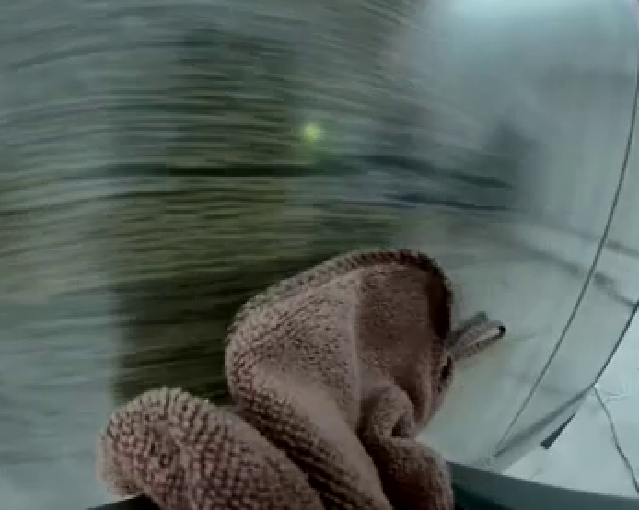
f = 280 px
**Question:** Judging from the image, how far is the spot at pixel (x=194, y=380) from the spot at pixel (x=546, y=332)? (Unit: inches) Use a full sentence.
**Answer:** Going straight from the spot at pixel (x=194, y=380) to the spot at pixel (x=546, y=332) covers 8.1 in.

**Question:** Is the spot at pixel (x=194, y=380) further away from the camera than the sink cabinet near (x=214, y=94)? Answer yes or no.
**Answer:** Yes

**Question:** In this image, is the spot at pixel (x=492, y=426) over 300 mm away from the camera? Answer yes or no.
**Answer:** No

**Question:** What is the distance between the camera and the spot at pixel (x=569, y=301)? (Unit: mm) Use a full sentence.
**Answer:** Measured from the camera, the spot at pixel (x=569, y=301) is 151 mm away.

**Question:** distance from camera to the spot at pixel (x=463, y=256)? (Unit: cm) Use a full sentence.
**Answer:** The distance between the lens and the spot at pixel (x=463, y=256) is 9.1 cm.

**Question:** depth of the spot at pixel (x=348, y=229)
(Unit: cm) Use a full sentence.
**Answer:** The z-distance from the camera to the spot at pixel (x=348, y=229) is 8.5 cm.

